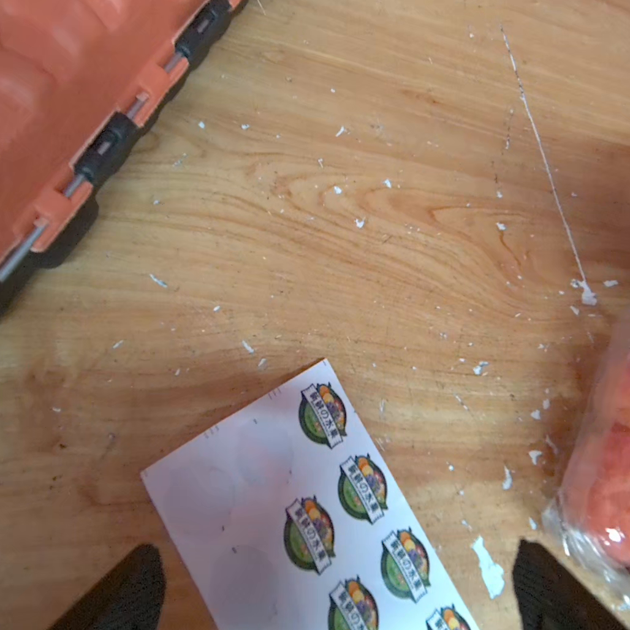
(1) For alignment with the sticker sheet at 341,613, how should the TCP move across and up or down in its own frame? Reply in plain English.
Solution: Lining the jaws up with the sticker sheet at 341,613 requires a translation of 0.002 m to the right and 0.052 m down.
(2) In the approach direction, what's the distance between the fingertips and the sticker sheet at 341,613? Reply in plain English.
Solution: For the fingertips to be even with the sticker sheet at 341,613, the arm must advance 0.020 m.
